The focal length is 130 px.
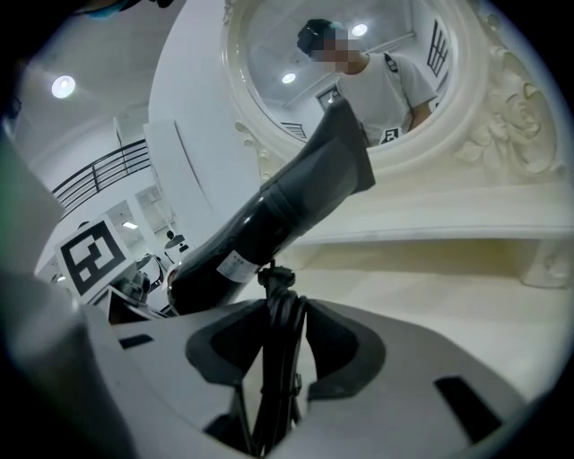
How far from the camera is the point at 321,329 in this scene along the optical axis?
0.261ft

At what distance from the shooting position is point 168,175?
0.73m

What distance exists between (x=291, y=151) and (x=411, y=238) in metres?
0.27

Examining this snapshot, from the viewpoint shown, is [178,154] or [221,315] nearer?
[221,315]

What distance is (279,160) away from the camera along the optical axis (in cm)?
31.2

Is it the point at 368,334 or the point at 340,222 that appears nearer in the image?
the point at 368,334

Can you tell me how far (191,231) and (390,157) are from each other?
1098 millimetres

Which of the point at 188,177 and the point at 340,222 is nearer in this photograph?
the point at 340,222

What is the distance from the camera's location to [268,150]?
1.013 ft

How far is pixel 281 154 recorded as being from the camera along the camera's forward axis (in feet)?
0.95

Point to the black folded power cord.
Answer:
[279, 304]

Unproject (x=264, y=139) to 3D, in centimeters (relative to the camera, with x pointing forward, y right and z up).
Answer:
(29.6, -5.8, 22.6)

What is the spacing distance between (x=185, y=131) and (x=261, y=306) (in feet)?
3.69

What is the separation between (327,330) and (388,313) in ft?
0.41

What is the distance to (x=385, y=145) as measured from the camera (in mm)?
162

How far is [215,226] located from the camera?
942mm

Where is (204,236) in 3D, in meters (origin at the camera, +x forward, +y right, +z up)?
(0.905, -0.606, -0.042)

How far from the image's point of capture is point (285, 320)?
93 millimetres
